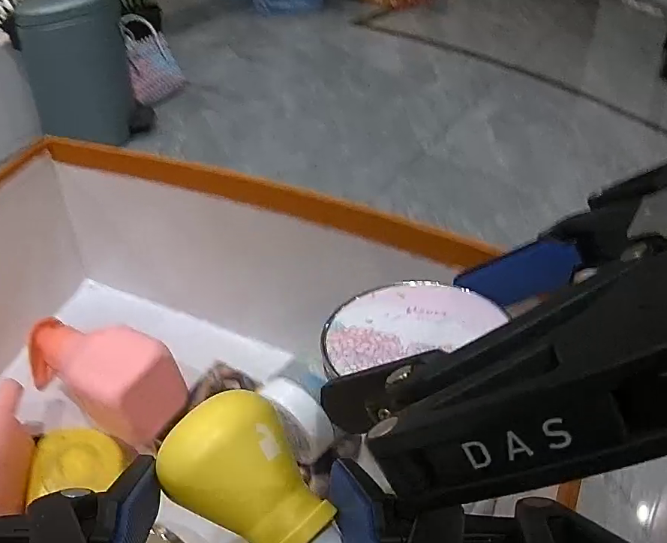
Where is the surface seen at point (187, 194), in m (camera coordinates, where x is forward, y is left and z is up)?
(0.277, 0.073, 0.040)

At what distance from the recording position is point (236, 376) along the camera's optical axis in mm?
272

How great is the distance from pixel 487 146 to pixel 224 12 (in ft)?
4.123

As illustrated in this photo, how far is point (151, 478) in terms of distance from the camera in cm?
12.2

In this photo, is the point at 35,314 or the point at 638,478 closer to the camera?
the point at 35,314

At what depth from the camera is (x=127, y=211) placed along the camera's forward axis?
11.85 inches

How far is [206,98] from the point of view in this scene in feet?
4.835

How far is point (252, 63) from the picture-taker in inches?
65.74

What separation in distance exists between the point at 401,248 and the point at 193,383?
131 millimetres

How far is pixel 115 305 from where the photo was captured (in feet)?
1.093

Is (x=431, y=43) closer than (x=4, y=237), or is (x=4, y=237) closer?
(x=4, y=237)

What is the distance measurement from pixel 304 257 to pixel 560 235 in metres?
0.133

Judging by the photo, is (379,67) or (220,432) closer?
(220,432)

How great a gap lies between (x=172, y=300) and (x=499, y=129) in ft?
4.317

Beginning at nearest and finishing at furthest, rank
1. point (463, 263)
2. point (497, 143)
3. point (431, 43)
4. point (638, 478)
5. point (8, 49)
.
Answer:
point (463, 263) < point (638, 478) < point (8, 49) < point (497, 143) < point (431, 43)

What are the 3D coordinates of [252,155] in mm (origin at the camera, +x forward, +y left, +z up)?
(1258, 180, 268)

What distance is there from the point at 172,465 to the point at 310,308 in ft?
0.591

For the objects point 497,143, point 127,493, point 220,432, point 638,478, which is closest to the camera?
point 127,493

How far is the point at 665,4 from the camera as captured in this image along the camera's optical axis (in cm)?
346.1

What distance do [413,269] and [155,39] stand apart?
1377mm

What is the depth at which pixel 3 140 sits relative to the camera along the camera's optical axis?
1.175 meters

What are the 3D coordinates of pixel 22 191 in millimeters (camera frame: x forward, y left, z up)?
(266, 164, 47)

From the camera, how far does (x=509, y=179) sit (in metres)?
1.270
